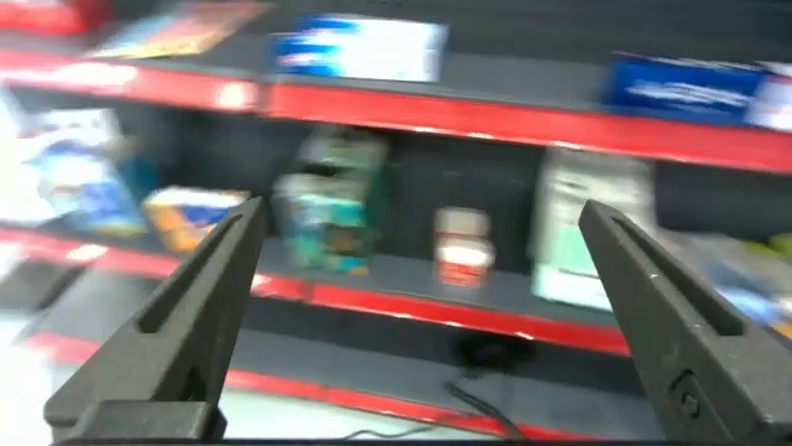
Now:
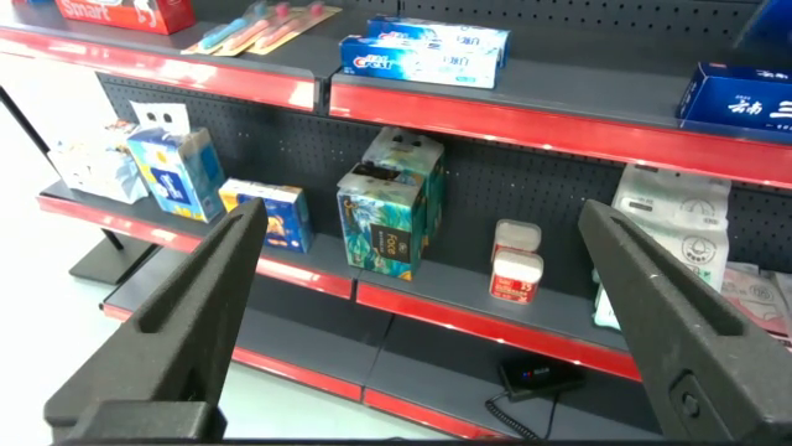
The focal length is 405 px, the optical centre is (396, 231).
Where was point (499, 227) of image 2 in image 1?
[443, 214]
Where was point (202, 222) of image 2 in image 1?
[141, 233]
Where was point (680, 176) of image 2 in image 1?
[606, 157]
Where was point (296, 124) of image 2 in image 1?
[229, 126]
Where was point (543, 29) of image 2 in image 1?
[472, 21]
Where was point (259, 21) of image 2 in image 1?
[182, 19]
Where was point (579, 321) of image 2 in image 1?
[525, 297]
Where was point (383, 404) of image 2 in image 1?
[345, 400]
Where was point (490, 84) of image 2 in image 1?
[427, 78]
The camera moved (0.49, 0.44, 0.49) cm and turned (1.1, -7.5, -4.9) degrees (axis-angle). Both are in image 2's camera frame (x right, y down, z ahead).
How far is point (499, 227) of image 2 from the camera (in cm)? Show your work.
In image 1: (443, 214)
Lens distortion: small
Without the rotation = (443, 214) rotated by (-1.1, 7.5, 4.9) degrees = (499, 228)
Shift in y = 228 - 227 = 1 px, too small to triangulate
Depth by eye ≈ 75.6 cm
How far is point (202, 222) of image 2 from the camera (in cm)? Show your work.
In image 1: (141, 233)
Lens distortion: small
Without the rotation = (141, 233) rotated by (-1.1, 7.5, 4.9) degrees = (210, 222)
Shift in x = 210 - 202 = 8 px, too small to triangulate
Depth by eye ≈ 85.1 cm
